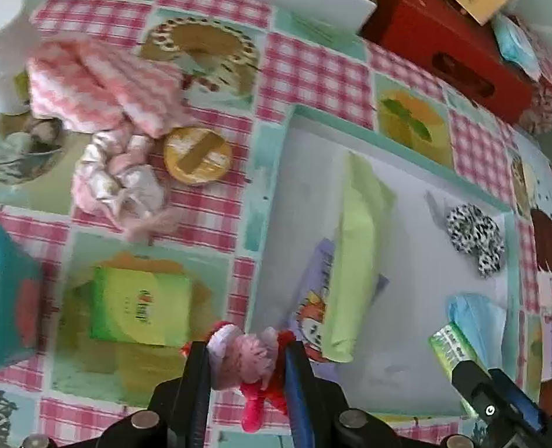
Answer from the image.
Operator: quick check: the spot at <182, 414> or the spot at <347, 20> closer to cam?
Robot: The spot at <182, 414>.
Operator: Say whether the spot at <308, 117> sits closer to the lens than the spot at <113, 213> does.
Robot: No.
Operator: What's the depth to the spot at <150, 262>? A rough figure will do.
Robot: About 238 mm.
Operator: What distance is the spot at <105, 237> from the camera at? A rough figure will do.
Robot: About 232 mm.
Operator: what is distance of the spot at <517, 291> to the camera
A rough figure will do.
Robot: About 325 mm.
